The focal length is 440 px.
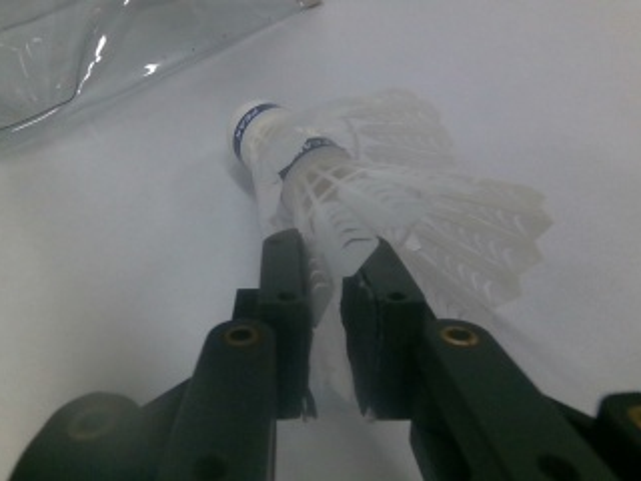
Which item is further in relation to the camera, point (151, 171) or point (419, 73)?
point (419, 73)

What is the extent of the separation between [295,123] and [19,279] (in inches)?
4.52

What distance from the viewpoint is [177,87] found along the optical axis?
20.3 cm

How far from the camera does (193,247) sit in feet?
0.49

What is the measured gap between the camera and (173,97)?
198 mm

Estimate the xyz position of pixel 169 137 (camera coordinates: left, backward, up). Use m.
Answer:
(0.066, -0.184, 0.045)

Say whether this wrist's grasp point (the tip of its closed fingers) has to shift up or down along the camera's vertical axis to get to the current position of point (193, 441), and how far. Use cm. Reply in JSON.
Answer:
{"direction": "down", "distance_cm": 1.7}

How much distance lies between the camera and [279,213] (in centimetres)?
11.5

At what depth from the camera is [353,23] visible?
22.0 cm

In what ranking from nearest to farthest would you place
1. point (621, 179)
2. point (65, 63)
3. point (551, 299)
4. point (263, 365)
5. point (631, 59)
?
point (263, 365) < point (551, 299) < point (621, 179) < point (631, 59) < point (65, 63)

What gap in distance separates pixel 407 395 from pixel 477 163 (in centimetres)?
11.1

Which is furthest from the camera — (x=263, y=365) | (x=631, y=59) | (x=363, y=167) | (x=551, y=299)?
(x=631, y=59)

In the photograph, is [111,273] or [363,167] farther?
[111,273]

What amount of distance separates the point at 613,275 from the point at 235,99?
157 mm

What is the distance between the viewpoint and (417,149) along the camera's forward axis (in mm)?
158

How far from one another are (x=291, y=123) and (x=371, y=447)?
91 mm

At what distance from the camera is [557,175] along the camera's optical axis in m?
0.16

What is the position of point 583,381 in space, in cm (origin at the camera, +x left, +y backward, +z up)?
(-6.8, -11.9, -3.7)

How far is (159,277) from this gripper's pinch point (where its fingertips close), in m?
0.06

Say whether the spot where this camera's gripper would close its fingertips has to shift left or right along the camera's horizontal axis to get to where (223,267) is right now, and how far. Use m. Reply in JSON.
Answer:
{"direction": "left", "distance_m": 0.032}

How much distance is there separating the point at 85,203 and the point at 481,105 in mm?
163

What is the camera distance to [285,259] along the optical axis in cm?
8.8

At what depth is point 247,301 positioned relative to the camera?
82 mm

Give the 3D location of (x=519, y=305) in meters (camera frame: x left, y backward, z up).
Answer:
(-0.055, -0.126, -0.018)

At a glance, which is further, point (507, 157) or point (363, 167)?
point (507, 157)

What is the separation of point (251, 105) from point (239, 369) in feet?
0.37

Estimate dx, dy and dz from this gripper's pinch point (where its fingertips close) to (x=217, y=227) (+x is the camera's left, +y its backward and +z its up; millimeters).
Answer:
(37, -42, 11)
